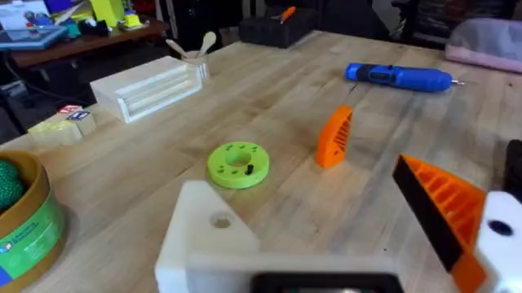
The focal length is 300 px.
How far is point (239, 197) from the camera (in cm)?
40.1
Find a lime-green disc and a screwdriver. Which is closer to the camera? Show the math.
Lime-green disc: pixel (237, 165), depth ≈ 44.2 cm
Screwdriver: pixel (398, 76), depth ≈ 61.6 cm
Compare the depths: 44.2 < 61.6
Answer: lime-green disc
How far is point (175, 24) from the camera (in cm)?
272.0
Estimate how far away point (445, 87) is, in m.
0.595
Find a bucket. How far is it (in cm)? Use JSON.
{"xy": [24, 224], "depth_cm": 27.6}
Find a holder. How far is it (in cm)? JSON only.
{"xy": [198, 64], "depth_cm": 66.7}
